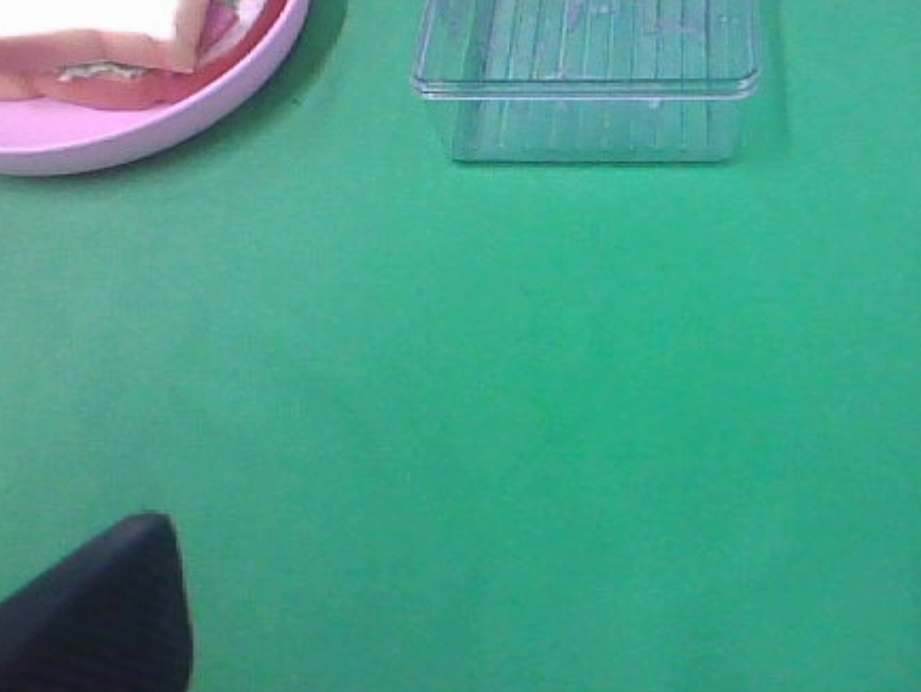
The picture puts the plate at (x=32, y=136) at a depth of 45.2 centimetres.
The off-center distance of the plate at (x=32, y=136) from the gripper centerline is 21.6 centimetres left.
